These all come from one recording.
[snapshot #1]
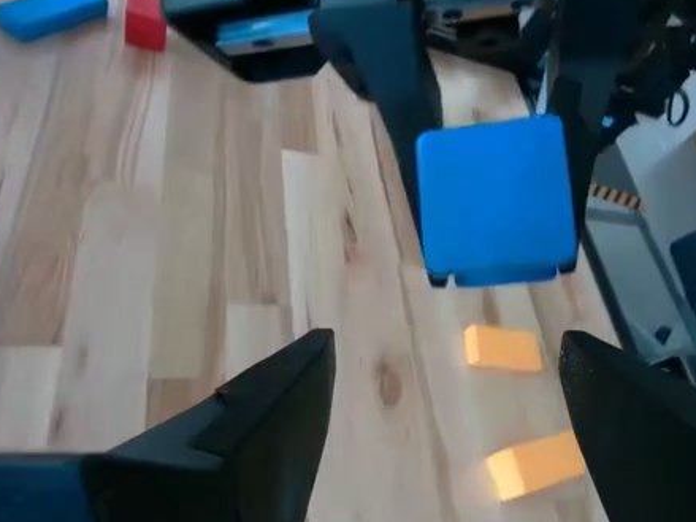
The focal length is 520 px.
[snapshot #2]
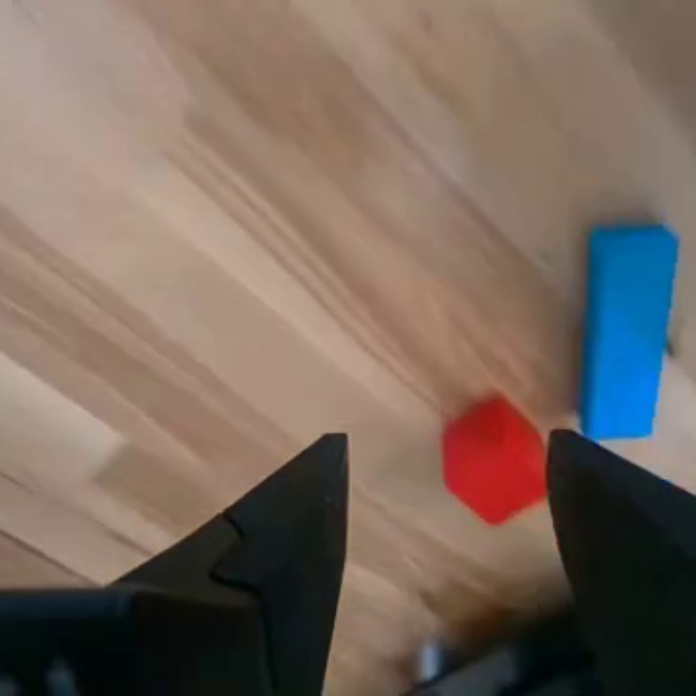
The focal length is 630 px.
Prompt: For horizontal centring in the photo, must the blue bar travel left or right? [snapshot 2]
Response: left

